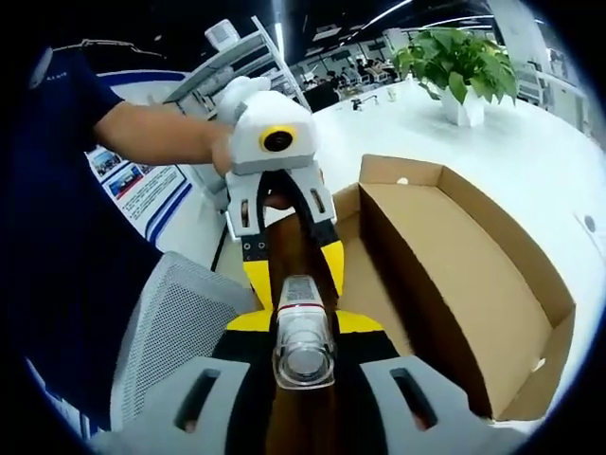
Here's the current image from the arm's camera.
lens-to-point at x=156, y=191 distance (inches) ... 54.5
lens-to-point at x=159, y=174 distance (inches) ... 57.6
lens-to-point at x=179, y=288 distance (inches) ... 9.6
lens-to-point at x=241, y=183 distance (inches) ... 6.9
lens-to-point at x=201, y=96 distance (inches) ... 100.0
